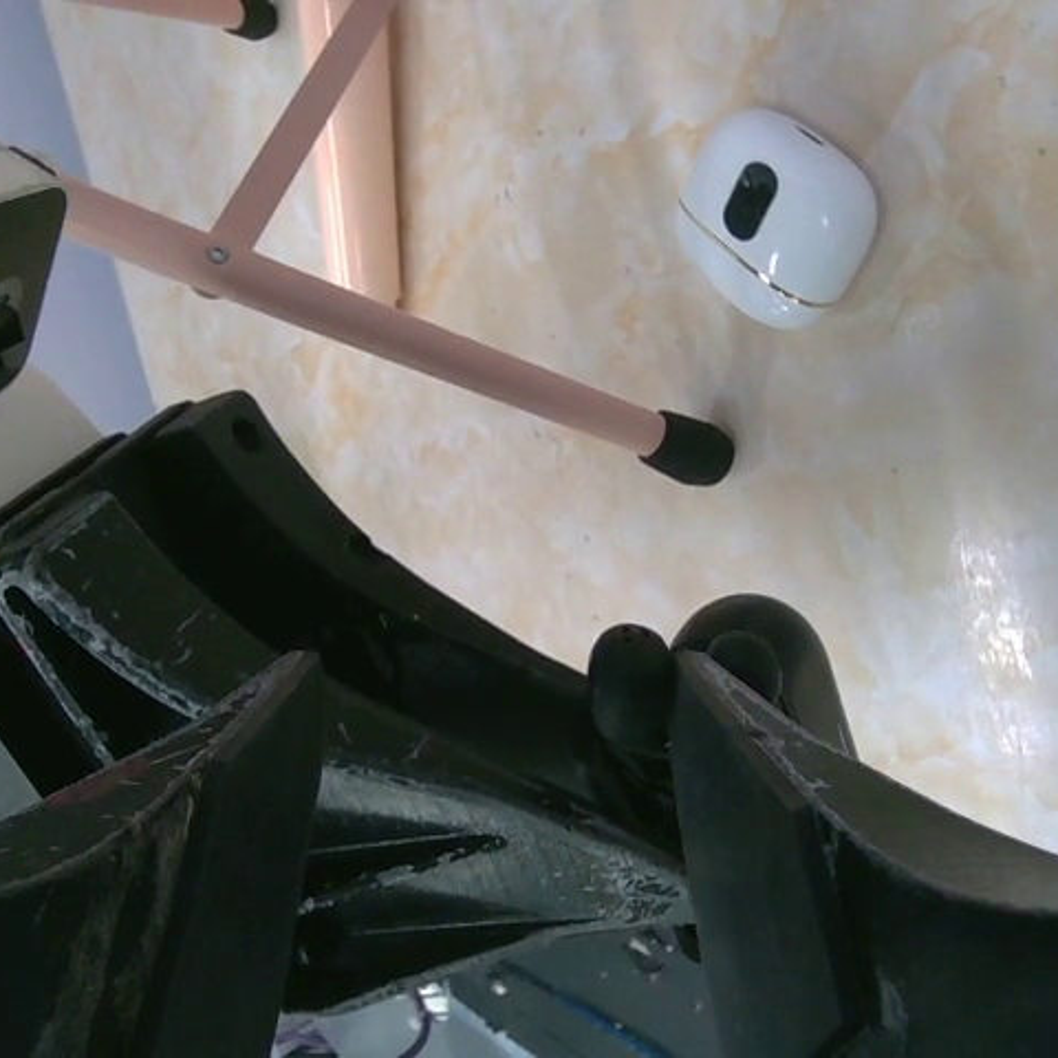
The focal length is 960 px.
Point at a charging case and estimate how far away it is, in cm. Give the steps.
Location: (776, 219)
Edges: (692, 173), (859, 268)
Apparent size = sqrt((859 - 692)^2 + (268 - 173)^2) = 192 px
Physical size ≈ 5.0 cm
Depth = focal length * physical size / apparent size = 960 * 5.0 / 192 = 25.0 cm
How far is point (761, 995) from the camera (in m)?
0.095
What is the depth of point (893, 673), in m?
0.267
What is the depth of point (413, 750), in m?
0.156
